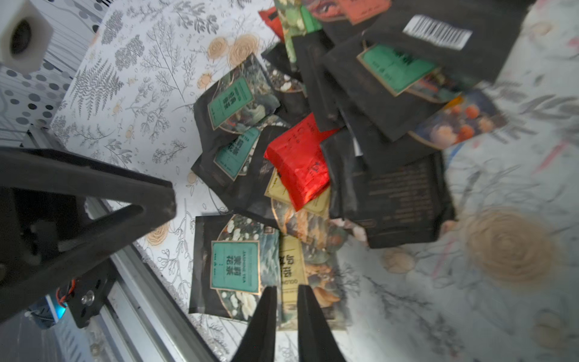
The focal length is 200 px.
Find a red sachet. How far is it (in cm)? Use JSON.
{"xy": [294, 154], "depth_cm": 15.1}
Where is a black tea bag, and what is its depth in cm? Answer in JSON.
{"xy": [461, 34], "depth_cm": 12.3}
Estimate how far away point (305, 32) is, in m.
0.16
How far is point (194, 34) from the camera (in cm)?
25.9
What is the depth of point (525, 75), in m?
0.13
